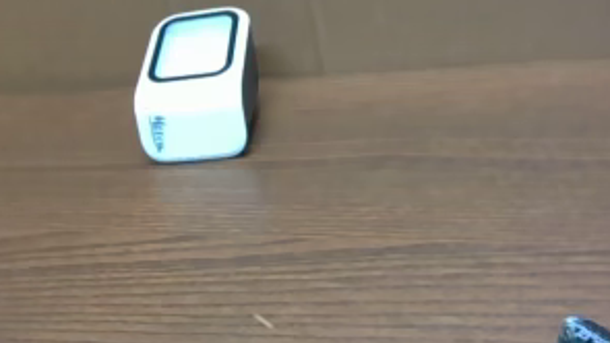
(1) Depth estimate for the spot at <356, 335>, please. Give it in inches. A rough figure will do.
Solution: That's 14 inches.
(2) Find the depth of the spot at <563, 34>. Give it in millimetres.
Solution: That's 597 millimetres.
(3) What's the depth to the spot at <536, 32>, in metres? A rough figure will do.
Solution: About 0.60 metres.
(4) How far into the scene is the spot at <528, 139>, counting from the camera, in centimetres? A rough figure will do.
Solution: That's 50 centimetres.
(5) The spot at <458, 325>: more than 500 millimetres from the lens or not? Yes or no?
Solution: no
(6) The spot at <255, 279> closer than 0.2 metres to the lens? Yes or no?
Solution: no
